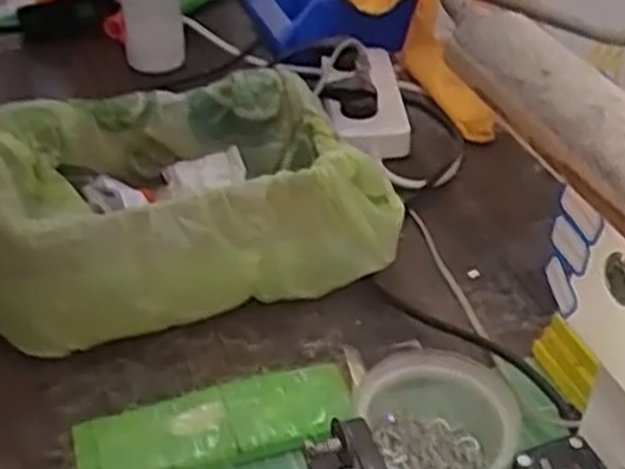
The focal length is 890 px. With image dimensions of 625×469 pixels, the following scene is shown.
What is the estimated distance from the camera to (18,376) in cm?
60.7

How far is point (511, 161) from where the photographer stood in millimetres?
817

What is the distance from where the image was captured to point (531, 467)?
0.44 m

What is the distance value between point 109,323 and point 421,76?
48.5 cm

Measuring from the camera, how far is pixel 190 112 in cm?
71.4

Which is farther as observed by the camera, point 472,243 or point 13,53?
point 13,53

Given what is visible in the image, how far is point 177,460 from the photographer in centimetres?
55.4

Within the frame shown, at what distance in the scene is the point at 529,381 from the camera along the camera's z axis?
604 mm

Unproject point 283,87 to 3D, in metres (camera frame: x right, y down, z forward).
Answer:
(-0.024, -0.121, 0.729)

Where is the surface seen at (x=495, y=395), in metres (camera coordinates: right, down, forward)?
(0.117, 0.103, 0.569)

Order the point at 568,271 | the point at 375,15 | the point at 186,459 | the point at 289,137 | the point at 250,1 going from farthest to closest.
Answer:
the point at 250,1
the point at 375,15
the point at 289,137
the point at 186,459
the point at 568,271

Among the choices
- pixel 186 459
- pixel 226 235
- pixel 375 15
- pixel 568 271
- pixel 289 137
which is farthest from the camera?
pixel 375 15

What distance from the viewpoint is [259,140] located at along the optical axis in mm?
737

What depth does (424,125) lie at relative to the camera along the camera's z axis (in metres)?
0.91

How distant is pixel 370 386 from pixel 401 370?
0.02 metres

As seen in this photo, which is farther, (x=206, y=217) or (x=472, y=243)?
(x=472, y=243)

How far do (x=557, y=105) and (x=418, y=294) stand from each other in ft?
1.65

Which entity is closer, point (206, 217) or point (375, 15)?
point (206, 217)

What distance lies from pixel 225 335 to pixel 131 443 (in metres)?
0.12

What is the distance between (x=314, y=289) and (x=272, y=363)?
0.08m

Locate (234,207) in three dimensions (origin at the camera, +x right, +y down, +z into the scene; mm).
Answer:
(-55, -19, 622)

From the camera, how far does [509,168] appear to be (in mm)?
817

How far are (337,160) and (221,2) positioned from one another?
1.799ft
